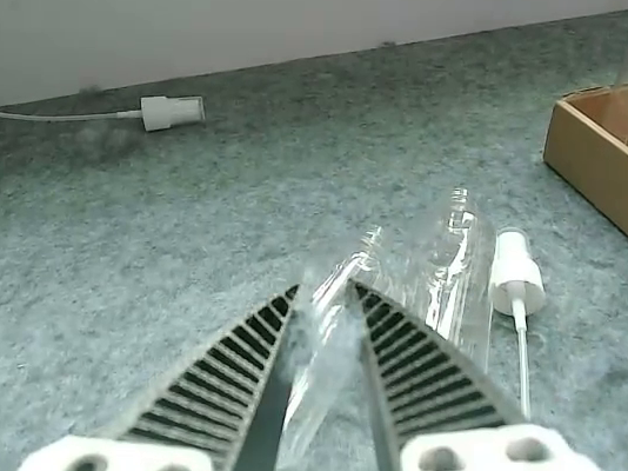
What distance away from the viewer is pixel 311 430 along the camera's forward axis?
0.668ft

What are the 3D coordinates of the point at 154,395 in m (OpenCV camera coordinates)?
(-0.027, 0.027, 0.093)

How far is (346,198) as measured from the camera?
1.001 feet

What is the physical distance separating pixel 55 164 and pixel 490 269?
27.1cm

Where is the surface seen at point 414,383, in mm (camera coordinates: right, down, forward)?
(18, 27, 96)

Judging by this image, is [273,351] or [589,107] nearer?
[273,351]

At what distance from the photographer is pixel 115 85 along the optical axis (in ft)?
1.36

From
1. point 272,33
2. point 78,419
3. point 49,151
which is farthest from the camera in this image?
point 272,33

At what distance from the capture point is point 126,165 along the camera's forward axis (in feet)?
1.11

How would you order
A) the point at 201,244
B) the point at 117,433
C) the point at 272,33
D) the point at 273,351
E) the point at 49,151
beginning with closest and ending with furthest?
the point at 117,433 < the point at 273,351 < the point at 201,244 < the point at 49,151 < the point at 272,33

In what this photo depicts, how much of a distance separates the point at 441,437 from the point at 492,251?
0.19 m

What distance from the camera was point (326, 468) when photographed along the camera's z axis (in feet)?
0.64

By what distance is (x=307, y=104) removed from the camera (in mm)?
388

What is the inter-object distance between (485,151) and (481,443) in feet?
0.93

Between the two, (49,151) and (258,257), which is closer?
(258,257)

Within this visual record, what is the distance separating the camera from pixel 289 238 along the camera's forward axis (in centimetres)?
28.2

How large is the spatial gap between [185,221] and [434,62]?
25.4cm

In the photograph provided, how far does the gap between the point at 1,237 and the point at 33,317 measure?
0.222 feet

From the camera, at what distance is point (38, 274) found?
0.882ft

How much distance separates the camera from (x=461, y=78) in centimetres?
40.9

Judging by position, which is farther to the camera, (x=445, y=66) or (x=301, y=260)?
(x=445, y=66)

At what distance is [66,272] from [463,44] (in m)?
0.36

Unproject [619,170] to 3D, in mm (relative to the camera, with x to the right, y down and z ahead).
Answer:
(155, -33, 267)
